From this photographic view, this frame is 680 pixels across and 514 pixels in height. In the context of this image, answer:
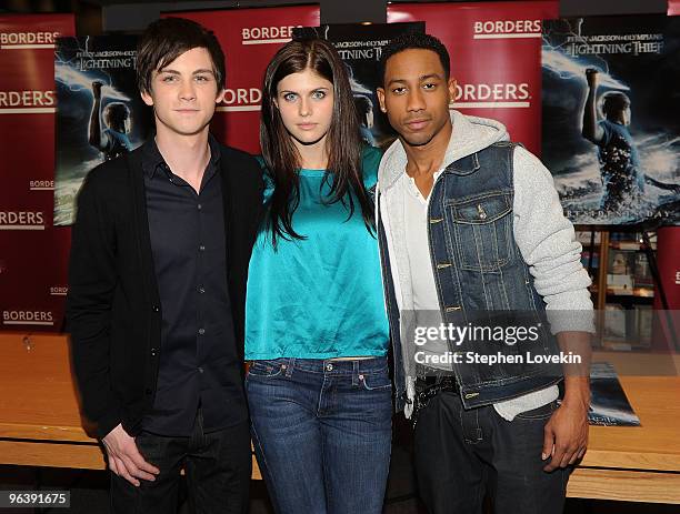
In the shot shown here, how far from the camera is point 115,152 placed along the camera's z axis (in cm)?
488

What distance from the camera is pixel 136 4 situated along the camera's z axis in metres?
7.14

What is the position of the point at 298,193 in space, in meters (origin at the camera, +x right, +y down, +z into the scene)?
(-0.11, -0.17, 1.95)

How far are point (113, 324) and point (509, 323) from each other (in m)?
1.04

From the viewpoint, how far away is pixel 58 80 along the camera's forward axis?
489cm

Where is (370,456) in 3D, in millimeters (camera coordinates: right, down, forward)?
(79, 520, 1876)

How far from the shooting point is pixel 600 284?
4.98 m

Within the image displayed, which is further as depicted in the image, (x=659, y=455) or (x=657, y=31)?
(x=657, y=31)

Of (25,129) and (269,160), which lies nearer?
(269,160)

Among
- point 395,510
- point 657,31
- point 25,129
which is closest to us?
point 395,510

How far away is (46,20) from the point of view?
514cm

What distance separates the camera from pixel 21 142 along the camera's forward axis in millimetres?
5375

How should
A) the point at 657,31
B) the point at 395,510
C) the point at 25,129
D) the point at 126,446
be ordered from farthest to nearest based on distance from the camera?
the point at 25,129
the point at 657,31
the point at 395,510
the point at 126,446

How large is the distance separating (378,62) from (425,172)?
259 cm

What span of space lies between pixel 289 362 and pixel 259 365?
0.09 metres

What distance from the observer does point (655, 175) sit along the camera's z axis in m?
4.34

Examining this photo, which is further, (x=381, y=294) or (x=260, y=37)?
(x=260, y=37)

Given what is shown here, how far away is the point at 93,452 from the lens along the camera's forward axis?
2270 millimetres

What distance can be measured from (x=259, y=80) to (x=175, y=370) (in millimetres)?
3233

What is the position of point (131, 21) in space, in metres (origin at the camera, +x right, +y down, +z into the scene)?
(-2.09, -2.36, 7.24)

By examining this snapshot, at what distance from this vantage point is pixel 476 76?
4590mm

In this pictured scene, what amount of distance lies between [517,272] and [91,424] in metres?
1.28

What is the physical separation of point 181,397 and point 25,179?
415 centimetres
